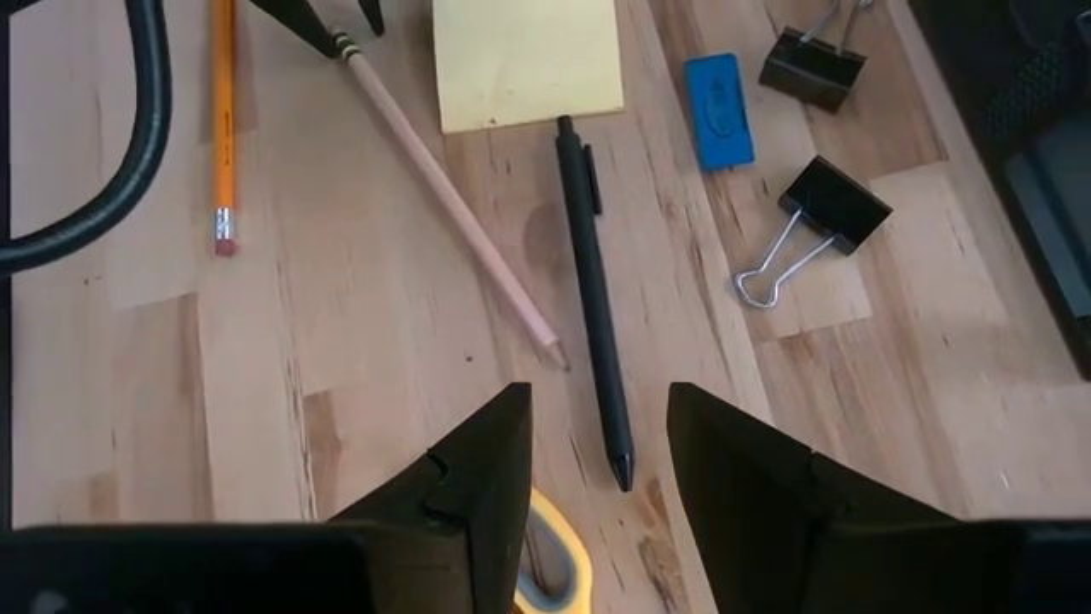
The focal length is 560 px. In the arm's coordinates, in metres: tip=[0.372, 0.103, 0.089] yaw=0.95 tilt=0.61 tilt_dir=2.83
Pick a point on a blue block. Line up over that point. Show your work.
Blue block: pixel (720, 111)
Going straight down, the gripper lands at: (640, 416)
Offset right in the picture ≈ 0.034 m
Offset up in the picture ≈ 0.114 m
Picture right, in the arm's axes = (cos(yaw), sin(yaw)) = (cos(0.95), sin(0.95)) = (0.582, 0.813)
Picture up, in the arm's axes = (-sin(yaw), cos(yaw)) = (-0.813, 0.582)
Move = offset right * picture right + offset up * picture up = 0.034 * (0.582, 0.813) + 0.114 * (-0.813, 0.582) = (-0.073, 0.094) m
New position = tip + move = (0.372, 0.103) + (-0.073, 0.094) = (0.299, 0.197) m
Distance to move = sqrt((-0.073)^2 + 0.094^2) = 0.119 m
Lined up before moving (within 0.02 m)? 0.119 >= 0.02, so no
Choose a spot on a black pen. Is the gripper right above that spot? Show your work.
Black pen: pixel (594, 292)
Going straight down, the gripper lands at: (640, 416)
Offset right in the picture ≈ -0.015 m
Offset up in the picture ≈ 0.046 m
Picture right, in the arm's axes = (cos(yaw), sin(yaw)) = (cos(0.95), sin(0.95)) = (0.582, 0.813)
Picture up, in the arm's axes = (-sin(yaw), cos(yaw)) = (-0.813, 0.582)
Move = offset right * picture right + offset up * picture up = -0.015 * (0.582, 0.813) + 0.046 * (-0.813, 0.582) = (-0.046, 0.015) m
New position = tip + move = (0.372, 0.103) + (-0.046, 0.015) = (0.326, 0.118) m
Distance to move = sqrt((-0.046)^2 + 0.015^2) = 0.048 m
Lined up (within 0.02 m)? 0.048 >= 0.02, so no
